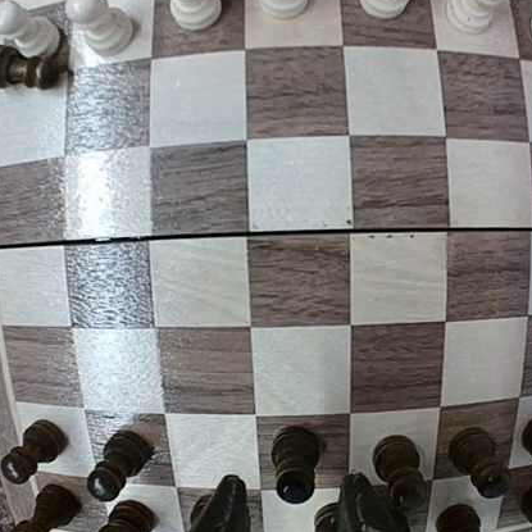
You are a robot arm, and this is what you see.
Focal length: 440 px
**Is the dark pawn at column 42, row 437 right of the gripper or left of it?**
Left.

**How far forward must the end effector still travel before its fingertips draw level with the dark pawn at column 42, row 437 (mm)?**
30 millimetres.

